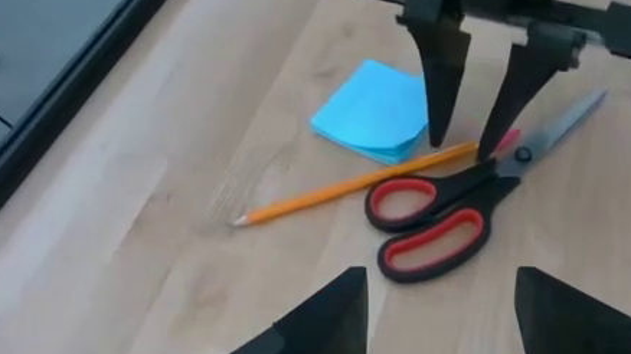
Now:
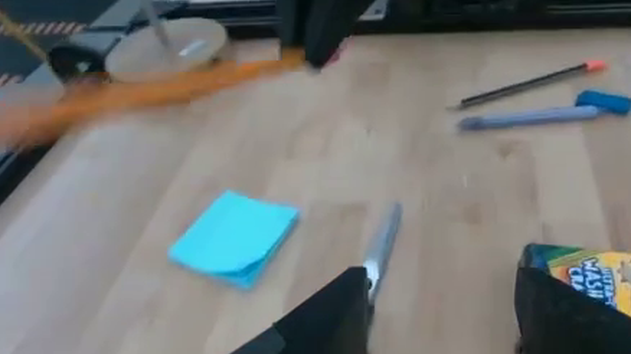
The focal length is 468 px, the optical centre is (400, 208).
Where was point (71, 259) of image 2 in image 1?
[208, 94]
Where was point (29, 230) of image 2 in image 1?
[167, 62]
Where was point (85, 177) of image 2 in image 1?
[216, 13]
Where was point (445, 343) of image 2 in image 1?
[607, 225]
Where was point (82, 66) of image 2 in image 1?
out of view
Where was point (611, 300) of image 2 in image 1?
out of view
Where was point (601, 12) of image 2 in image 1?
out of view
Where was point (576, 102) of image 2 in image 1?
out of view
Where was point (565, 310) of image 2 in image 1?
on the gripper
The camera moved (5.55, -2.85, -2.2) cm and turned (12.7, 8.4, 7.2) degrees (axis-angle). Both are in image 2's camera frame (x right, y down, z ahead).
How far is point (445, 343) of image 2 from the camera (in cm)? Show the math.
Same point in image 1: (607, 225)
Lens distortion: small
Corrected for the turn = (607, 225) rotated by (-12.7, -8.4, -7.2) degrees = (541, 306)
Parallax in x = 541 - 445 = 96 px
Pixels from centre = 541 - 400 = 141 px
Depth = (focal length * move right - pixels from centre * move ahead) / parallax = (468 * 5.55 - 141 * (-2.2)) / 96 = (2597.4 - (-310.2)) / 96 = 2907.6 / 96 = 30.3 cm
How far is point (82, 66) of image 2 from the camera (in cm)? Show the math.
Same point in image 1: out of view, so can't triangulate
Depth by eye: about 55.7 cm
